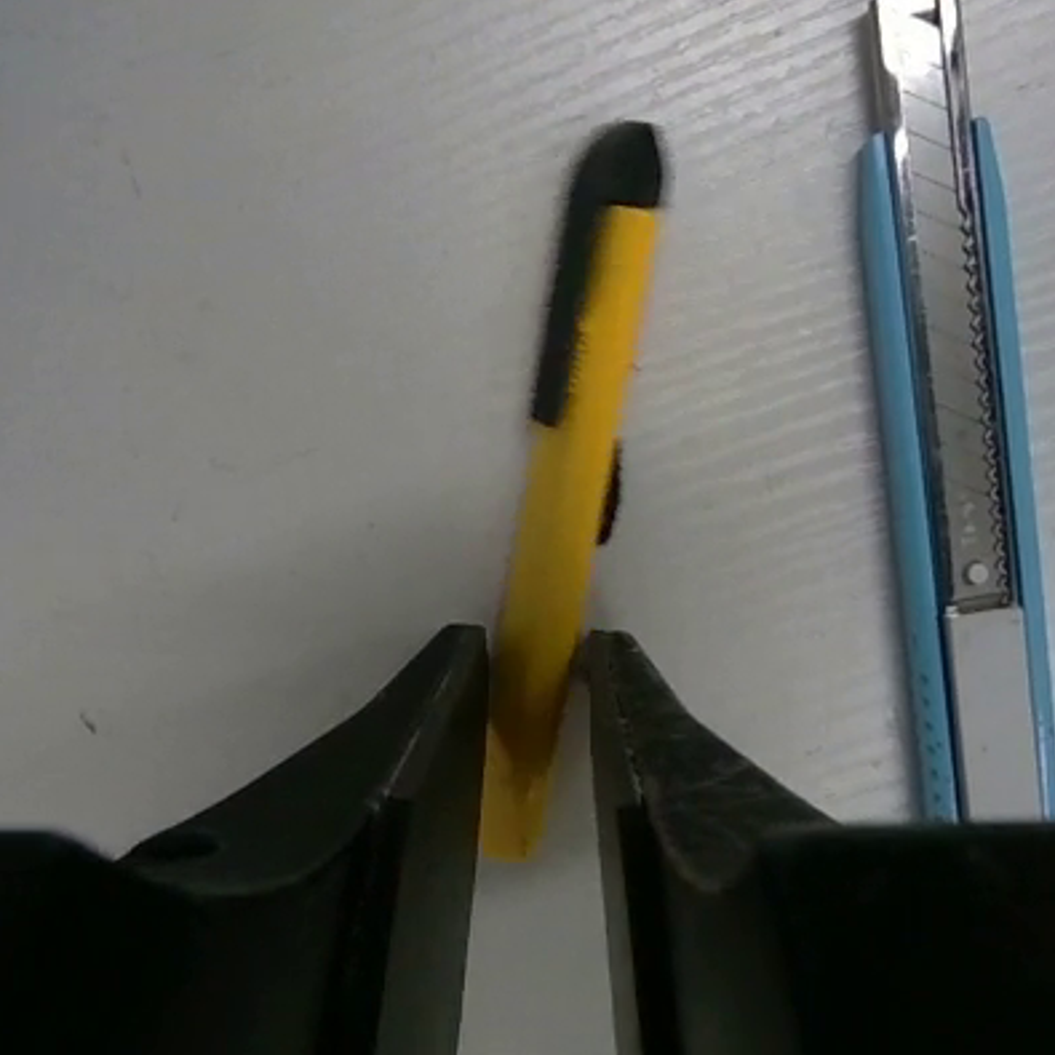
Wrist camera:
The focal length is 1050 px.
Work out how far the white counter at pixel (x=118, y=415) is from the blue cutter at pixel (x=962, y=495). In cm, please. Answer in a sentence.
The direct distance between the white counter and the blue cutter works out to 11.7 centimetres.
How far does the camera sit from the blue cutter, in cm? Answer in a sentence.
The blue cutter sits 13.9 centimetres from the camera.
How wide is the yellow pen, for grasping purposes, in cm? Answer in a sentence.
The breadth of the yellow pen is about 1.2 centimetres.
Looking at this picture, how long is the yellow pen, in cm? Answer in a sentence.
The span of the yellow pen along its longest direction is 10.5 centimetres.
